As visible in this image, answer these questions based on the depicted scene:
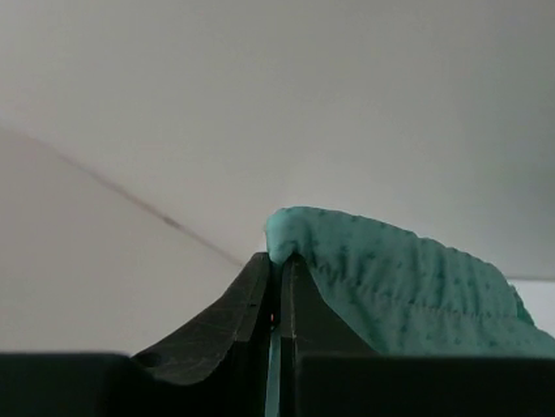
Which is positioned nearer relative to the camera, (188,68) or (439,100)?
(439,100)

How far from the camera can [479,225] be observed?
45.7cm

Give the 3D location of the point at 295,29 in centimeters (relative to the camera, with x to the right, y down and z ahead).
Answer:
(1.2, -11.2, 31.8)

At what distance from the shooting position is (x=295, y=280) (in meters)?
0.12

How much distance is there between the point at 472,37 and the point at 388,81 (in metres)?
0.07

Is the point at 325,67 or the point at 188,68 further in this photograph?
the point at 188,68

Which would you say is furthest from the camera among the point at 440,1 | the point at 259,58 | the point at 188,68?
the point at 188,68

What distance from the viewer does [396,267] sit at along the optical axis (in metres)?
0.15

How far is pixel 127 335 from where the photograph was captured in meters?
0.86

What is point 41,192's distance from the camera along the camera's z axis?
799 millimetres

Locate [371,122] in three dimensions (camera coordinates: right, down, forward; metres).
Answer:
(0.070, -0.064, 0.376)

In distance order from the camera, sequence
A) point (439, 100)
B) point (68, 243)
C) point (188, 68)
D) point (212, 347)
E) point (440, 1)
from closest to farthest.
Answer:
1. point (212, 347)
2. point (440, 1)
3. point (439, 100)
4. point (188, 68)
5. point (68, 243)

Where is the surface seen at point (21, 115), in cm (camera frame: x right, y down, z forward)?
(-35.8, -13.0, 72.7)

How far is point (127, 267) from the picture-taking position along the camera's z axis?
34.13 inches

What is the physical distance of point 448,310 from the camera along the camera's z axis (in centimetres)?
15.2

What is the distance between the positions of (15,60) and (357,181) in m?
0.40

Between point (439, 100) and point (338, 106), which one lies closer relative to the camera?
point (439, 100)

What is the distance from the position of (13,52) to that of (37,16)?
11.5cm

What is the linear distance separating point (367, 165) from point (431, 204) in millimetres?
72

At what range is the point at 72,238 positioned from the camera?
0.82 m

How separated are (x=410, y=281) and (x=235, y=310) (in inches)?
2.81

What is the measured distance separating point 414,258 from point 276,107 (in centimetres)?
28.1

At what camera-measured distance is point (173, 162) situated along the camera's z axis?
0.64 meters
